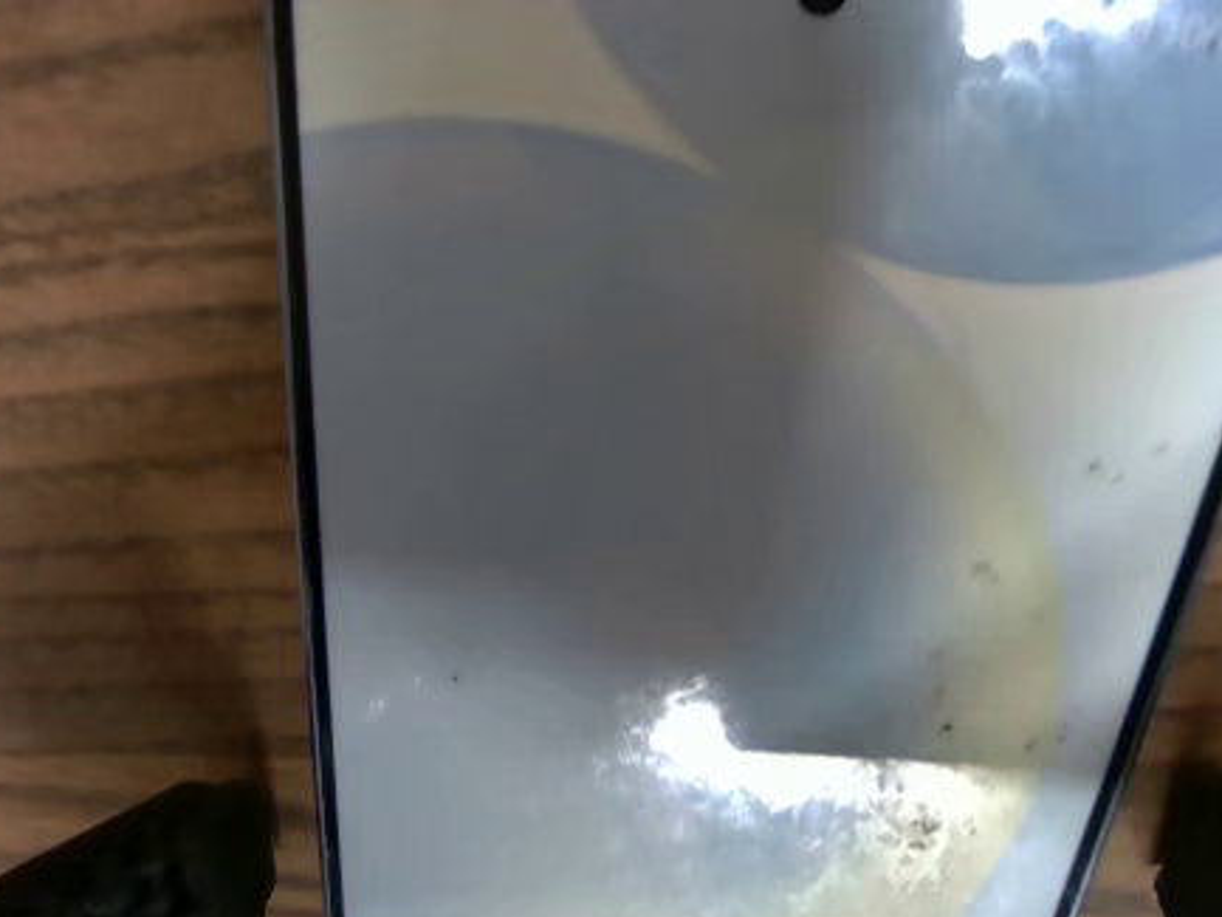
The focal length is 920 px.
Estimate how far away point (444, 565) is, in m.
0.085
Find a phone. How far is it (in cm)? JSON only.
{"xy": [800, 286], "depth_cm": 7.4}
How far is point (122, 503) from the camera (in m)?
0.086
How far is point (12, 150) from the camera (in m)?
0.074
